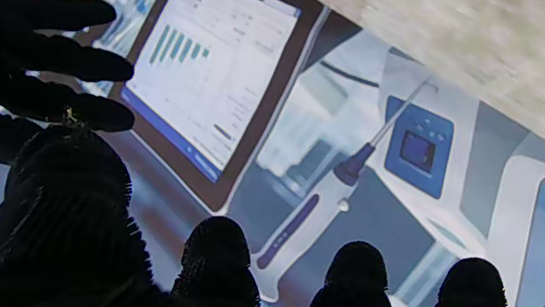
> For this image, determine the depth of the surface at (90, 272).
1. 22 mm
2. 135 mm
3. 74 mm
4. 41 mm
3
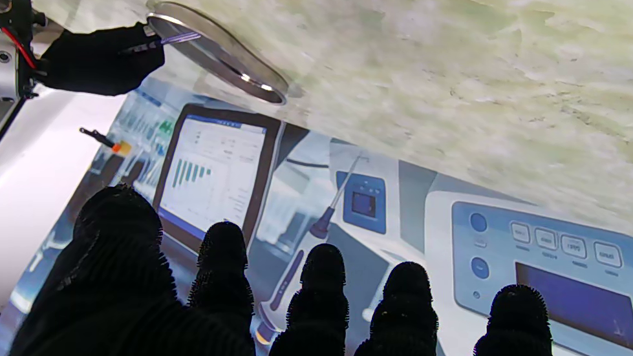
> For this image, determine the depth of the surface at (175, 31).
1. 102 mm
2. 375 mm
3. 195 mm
2
